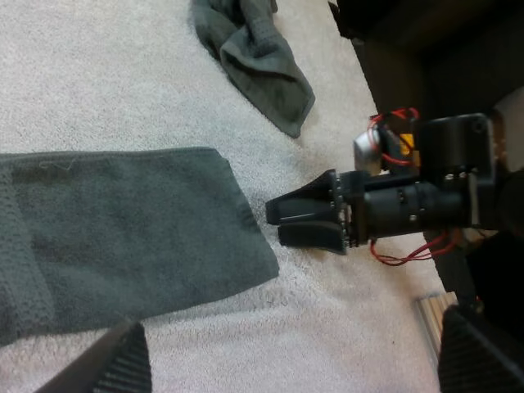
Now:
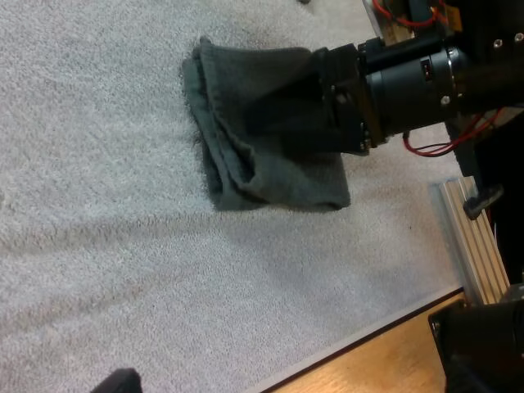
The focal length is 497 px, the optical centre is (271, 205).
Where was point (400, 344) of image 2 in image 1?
out of view
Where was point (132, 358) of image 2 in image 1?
out of view
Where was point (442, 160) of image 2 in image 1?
[424, 277]
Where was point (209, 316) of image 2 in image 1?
out of view
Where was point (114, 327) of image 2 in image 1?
out of view
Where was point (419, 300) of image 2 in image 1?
out of view
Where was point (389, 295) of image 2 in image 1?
out of view
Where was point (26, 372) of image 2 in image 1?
out of view
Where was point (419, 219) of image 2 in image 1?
[402, 333]
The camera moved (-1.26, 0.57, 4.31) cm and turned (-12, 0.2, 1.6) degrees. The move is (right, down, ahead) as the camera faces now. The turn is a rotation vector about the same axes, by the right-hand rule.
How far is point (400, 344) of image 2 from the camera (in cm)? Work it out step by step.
In image 1: out of view, so can't triangulate
Depth by eye ≈ 48.8 cm
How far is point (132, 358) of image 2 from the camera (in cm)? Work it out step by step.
In image 1: out of view, so can't triangulate
Depth by eye ≈ 30.0 cm
